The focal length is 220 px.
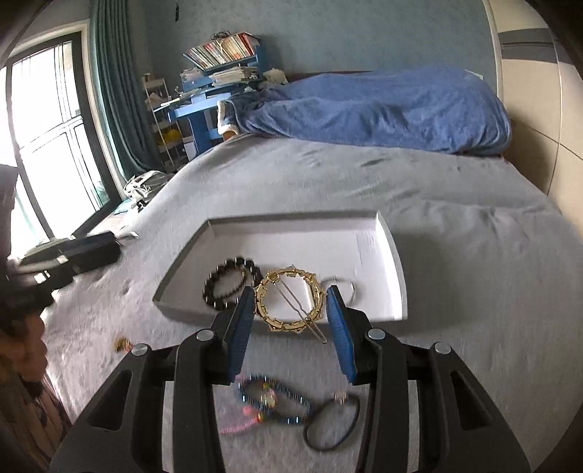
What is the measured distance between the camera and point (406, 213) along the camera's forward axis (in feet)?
1.248

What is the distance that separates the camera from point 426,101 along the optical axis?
2.283 feet

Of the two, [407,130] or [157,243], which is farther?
[407,130]

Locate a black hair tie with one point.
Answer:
[331, 423]

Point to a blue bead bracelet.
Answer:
(273, 398)

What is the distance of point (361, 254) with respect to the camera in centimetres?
30.3

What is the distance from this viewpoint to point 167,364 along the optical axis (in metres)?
0.064

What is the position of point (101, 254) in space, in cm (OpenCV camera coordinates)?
(-13.5, 1.1, 12.0)

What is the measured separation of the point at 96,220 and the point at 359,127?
2.194 meters

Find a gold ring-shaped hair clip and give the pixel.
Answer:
(290,301)

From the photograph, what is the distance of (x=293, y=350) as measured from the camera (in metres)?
0.209

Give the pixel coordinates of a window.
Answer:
(47, 146)

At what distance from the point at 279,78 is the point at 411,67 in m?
0.997

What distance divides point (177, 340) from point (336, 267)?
0.740 feet

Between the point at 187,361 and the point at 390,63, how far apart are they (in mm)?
1842

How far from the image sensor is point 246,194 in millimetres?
529

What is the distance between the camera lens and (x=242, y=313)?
0.312 feet

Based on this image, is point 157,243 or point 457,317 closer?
point 457,317

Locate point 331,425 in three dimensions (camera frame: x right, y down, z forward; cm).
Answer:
(3.6, 16.1, 14.0)

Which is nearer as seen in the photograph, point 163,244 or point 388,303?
point 388,303

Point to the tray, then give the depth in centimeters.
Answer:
(395, 262), 24.2 centimeters

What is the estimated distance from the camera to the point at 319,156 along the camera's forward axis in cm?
68.1

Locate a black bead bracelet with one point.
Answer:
[230,282]
